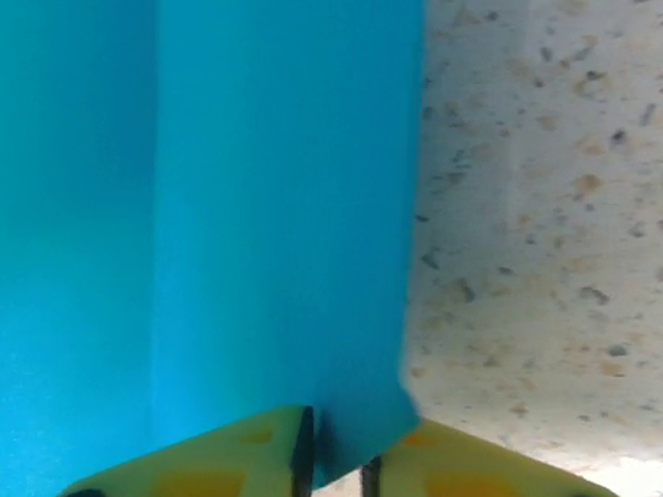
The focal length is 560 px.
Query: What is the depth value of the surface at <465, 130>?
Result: 0.100 metres.
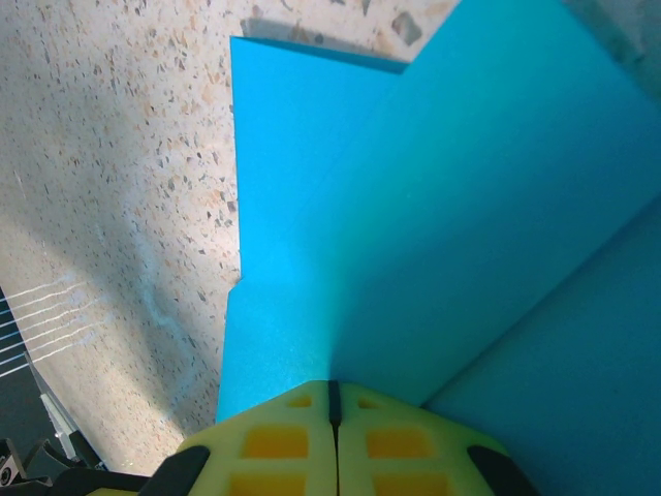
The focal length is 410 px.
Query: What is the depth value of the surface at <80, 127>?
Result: 0.149 metres.
